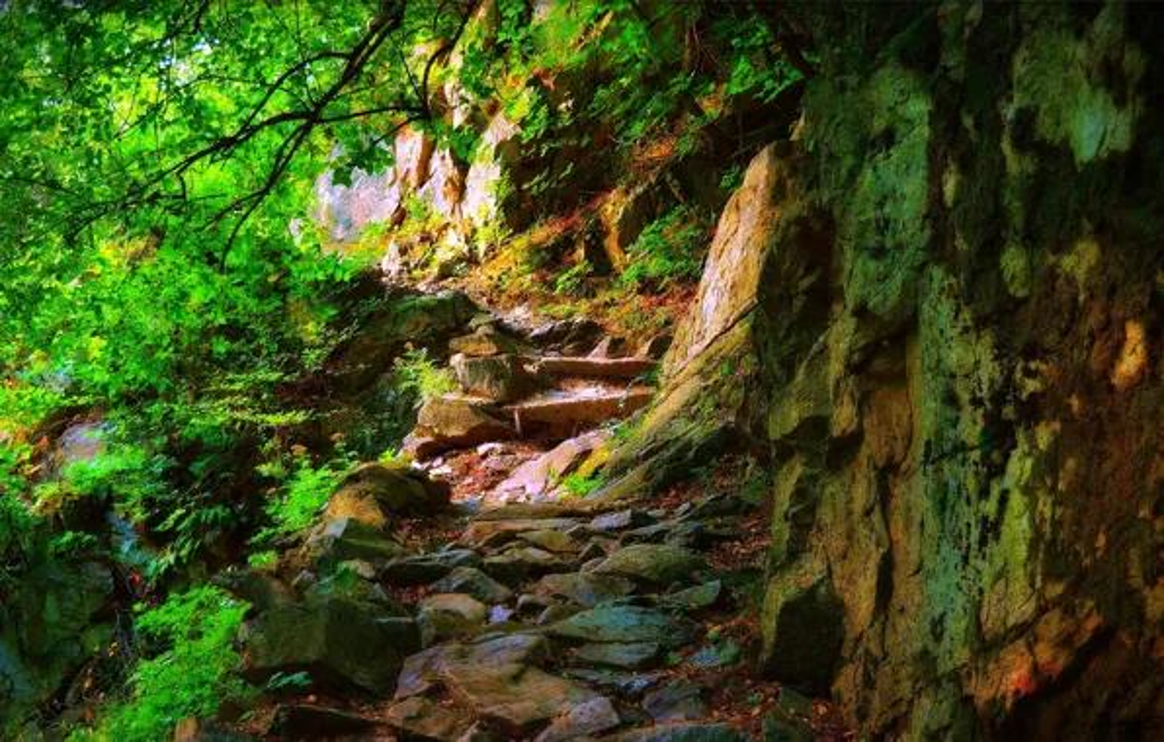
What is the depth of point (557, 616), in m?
5.461
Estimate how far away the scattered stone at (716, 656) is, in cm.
451.6
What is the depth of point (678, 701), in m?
4.078
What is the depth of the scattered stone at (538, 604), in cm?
567.6
